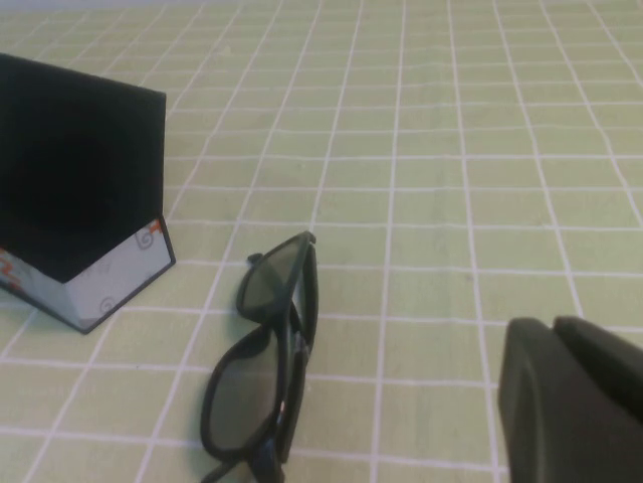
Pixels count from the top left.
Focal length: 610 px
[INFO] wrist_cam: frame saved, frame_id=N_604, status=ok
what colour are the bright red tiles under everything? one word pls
Beige
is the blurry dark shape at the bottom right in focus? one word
No
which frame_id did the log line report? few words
frame_id was N_604
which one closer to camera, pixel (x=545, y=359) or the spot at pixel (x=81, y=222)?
Pixel (x=545, y=359)
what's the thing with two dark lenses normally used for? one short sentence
Sunglasses shield the eyes from bright light.
